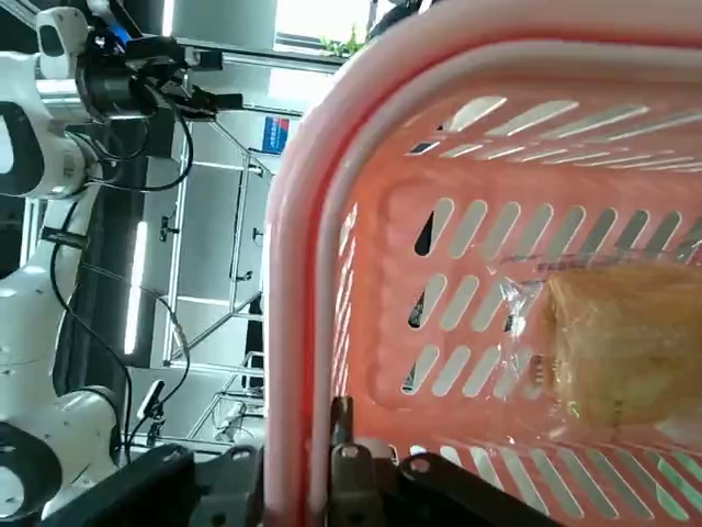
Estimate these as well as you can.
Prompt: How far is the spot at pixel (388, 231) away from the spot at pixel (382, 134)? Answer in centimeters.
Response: It's about 14.9 cm.

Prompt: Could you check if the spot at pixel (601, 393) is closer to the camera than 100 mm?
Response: nope

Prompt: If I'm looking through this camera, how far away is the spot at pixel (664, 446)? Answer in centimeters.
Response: That's 23.6 cm.

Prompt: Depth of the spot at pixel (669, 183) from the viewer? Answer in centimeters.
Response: Roughly 22.3 cm.

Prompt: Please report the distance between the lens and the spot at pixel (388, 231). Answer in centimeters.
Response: Maybe 22.7 cm.

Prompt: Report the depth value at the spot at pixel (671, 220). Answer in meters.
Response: The camera is 0.231 m from the spot at pixel (671, 220).

